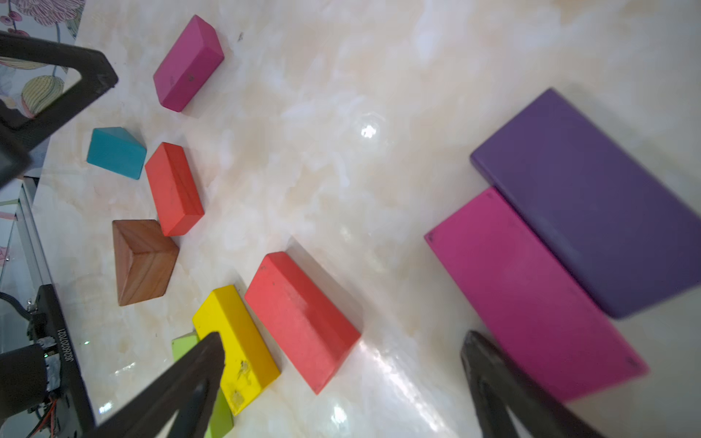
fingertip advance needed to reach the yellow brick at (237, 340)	2.9 cm
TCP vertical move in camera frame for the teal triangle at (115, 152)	up
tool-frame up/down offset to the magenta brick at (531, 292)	up: 3.3 cm
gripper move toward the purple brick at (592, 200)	right: 7.2 cm, up: 5.8 cm, forward: 0.3 cm
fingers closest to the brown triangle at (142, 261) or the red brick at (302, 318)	the red brick
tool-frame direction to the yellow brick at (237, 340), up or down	down
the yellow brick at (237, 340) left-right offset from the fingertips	left: 5.9 cm
